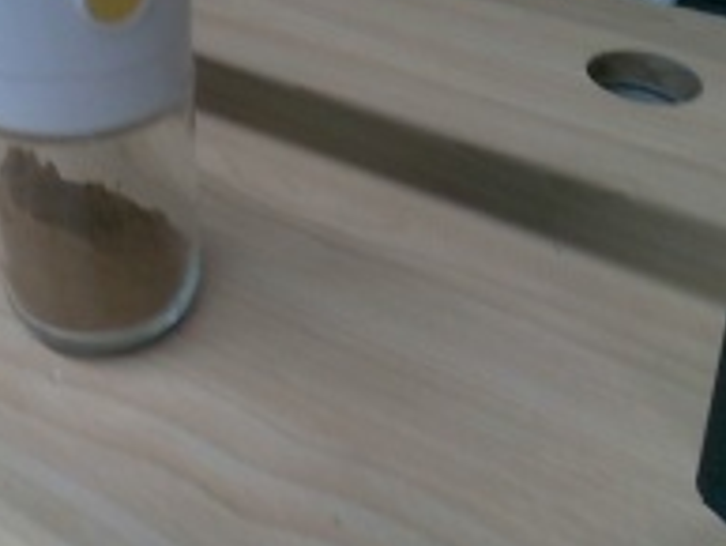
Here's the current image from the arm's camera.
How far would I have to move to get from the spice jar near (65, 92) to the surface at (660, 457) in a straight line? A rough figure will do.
About 18 centimeters.
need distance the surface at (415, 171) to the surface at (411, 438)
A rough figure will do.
About 12 centimeters.
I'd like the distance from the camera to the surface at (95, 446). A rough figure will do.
About 20 centimeters.
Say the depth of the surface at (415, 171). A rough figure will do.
About 31 centimeters.
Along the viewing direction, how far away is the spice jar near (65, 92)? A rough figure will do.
About 17 centimeters.
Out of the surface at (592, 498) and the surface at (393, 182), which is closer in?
The surface at (592, 498).
